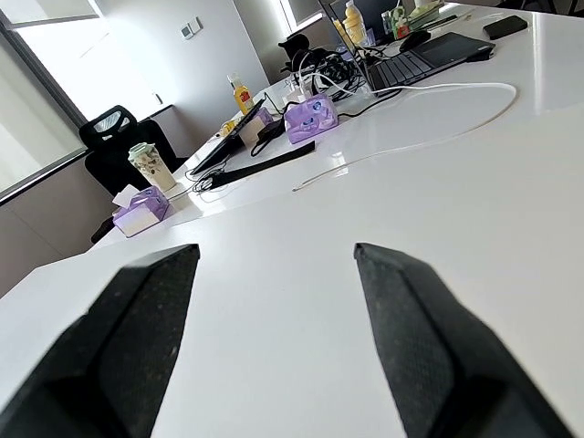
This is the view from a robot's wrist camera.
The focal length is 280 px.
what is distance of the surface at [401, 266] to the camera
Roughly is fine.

7 cm.

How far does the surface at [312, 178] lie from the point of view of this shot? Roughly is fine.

47 cm.

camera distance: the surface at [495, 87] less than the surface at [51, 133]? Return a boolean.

True

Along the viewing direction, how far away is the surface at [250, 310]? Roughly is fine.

29 cm.

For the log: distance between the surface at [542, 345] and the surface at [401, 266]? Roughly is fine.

16 cm.

